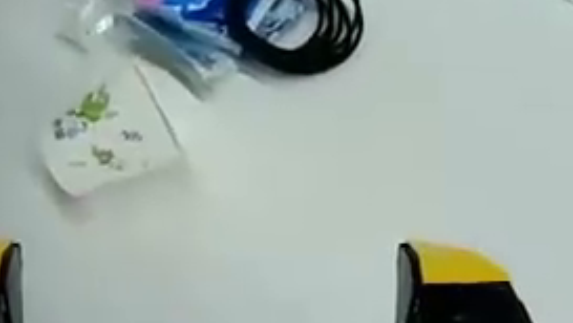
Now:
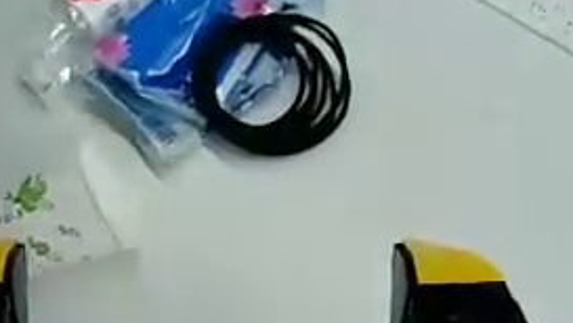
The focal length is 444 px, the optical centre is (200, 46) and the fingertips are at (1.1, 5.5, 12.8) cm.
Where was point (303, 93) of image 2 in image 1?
[322, 24]
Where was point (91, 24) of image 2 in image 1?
out of view
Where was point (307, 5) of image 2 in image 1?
out of view
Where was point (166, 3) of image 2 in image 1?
out of view
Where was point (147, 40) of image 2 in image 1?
out of view
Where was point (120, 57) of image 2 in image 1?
[159, 0]
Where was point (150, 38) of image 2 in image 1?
out of view
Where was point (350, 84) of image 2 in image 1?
[362, 16]
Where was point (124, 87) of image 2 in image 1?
[164, 24]
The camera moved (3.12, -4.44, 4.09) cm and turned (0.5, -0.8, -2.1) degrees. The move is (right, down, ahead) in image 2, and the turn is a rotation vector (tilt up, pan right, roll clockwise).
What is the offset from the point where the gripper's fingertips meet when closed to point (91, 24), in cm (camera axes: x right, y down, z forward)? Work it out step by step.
In image 1: out of view, so can't triangulate
Depth ≈ 34.1 cm
Right of the camera ≈ -8.6 cm
Down from the camera ≈ -1.8 cm
From the fingertips = (right, down, depth) - fingertips = (-8.6, -1.8, 34.1) - (1.1, 5.5, 12.8) = (-9.7, -7.3, 21.3) cm
Between the fingers? no
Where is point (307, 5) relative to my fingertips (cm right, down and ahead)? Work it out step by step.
In image 1: out of view, so can't triangulate
Depth ≈ 36.2 cm
Right of the camera ≈ 8.9 cm
Down from the camera ≈ -3.5 cm
From the fingertips = (right, down, depth) - fingertips = (8.9, -3.5, 36.2) - (1.1, 5.5, 12.8) = (7.8, -9.0, 23.4) cm
Between the fingers? no
